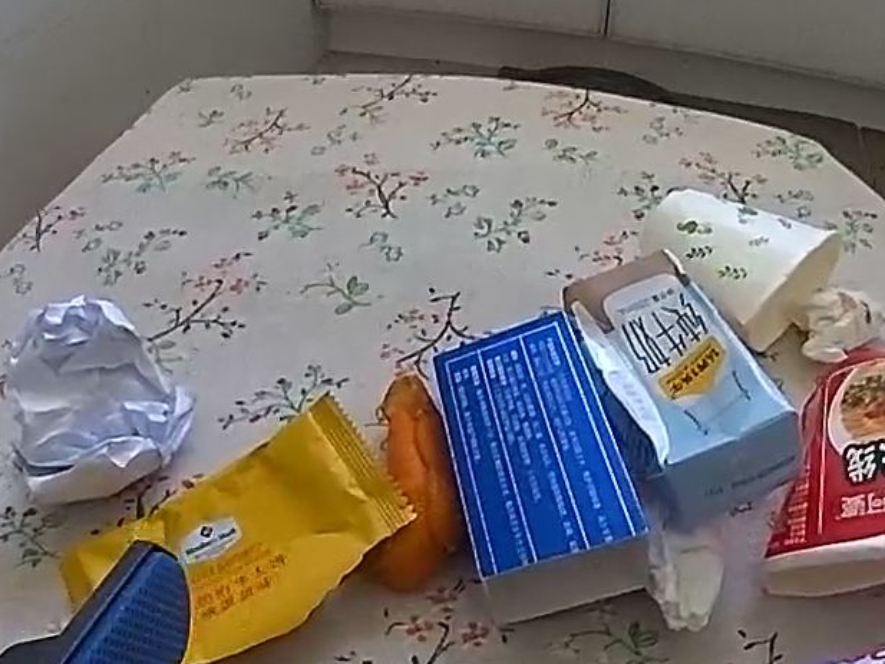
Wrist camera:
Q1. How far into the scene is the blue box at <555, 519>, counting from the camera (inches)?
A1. 10.8

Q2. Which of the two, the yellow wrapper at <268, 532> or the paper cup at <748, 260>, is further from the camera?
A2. paper cup

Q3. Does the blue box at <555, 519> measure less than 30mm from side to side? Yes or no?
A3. No

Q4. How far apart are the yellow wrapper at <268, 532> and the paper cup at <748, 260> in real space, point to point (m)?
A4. 0.241

